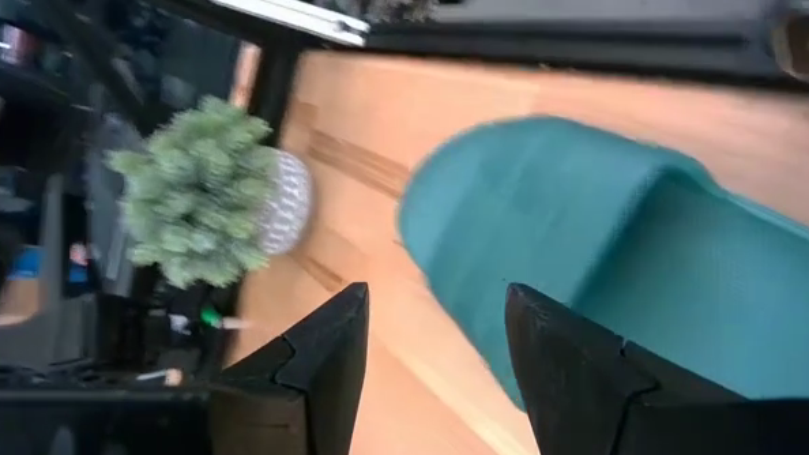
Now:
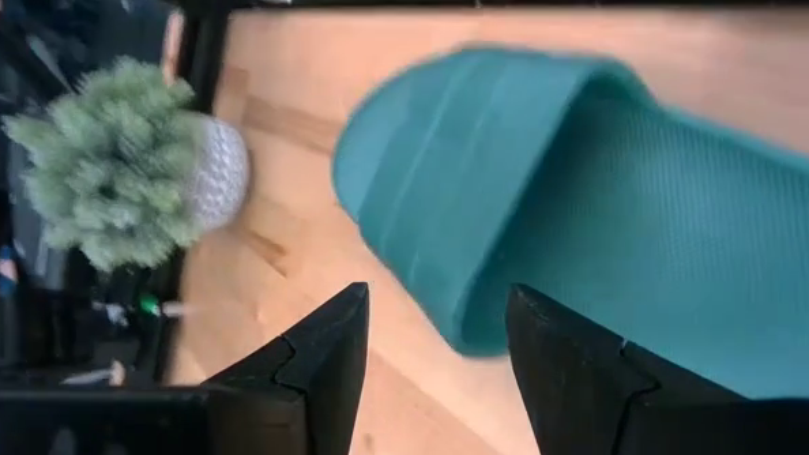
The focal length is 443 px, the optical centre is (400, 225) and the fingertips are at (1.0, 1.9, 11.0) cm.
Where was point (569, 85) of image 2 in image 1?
[640, 172]
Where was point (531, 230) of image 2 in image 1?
[594, 294]
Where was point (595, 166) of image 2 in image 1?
[657, 240]
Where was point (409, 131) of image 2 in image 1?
[482, 193]
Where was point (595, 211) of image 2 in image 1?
[656, 281]
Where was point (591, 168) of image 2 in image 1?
[653, 241]
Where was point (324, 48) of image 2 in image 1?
[393, 93]
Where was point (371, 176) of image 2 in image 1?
[439, 229]
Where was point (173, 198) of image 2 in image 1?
[247, 227]
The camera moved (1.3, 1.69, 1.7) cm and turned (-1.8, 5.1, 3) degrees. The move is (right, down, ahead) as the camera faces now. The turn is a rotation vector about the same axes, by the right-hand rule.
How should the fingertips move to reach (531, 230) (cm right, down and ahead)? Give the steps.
In image 1: (594, 294)
Lens distortion: small
Without the rotation = (594, 294) rotated by (1.8, -5.1, -3) degrees = (551, 269)
Disparity in y = 269 - 230 = 39 px
Pixels from centre = 269 - 225 = 44 px
Depth = (focal length * move down - pixels from centre * move ahead) / disparity = (443 * 1.69 - 44 * 1.7) / 39 = (748.67 - 74.8) / 39 = 673.87 / 39 = 17.3 cm
Right of the camera = (x - centre x) * depth / focal length = (531 - 400) * 17.3 / 443 = 5.1 cm
Down from the camera = (y - centre y) * depth / focal length = (230 - 225) * 17.3 / 443 = 0.2 cm
Offset = (right, down, depth) - fingertips = (5.1, 0.2, 17.3) - (1.0, 1.9, 11.0) = (4.1, -1.7, 6.3) cm
If I closed now, would that point be between the fingertips? no
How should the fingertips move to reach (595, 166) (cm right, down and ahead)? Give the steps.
In image 1: (657, 240)
Lens distortion: small
Without the rotation = (657, 240) rotated by (1.8, -5.1, -3) degrees = (607, 214)
Disparity in y = 214 - 166 = 48 px
Pixels from centre = 214 - 225 = -11 px
Depth = (focal length * move down - pixels from centre * move ahead) / disparity = (443 * 1.69 - (-11) * 1.7) / 48 = (748.67 - (-18.7)) / 48 = 767.37 / 48 = 16.0 cm
Right of the camera = (x - centre x) * depth / focal length = (595 - 400) * 16.0 / 443 = 7.0 cm
Down from the camera = (y - centre y) * depth / focal length = (166 - 225) * 16.0 / 443 = -2.1 cm
Offset = (right, down, depth) - fingertips = (7.0, -2.1, 16.0) - (1.0, 1.9, 11.0) = (6.0, -4.0, 5.0) cm
If I closed now, would that point be between the fingertips? no
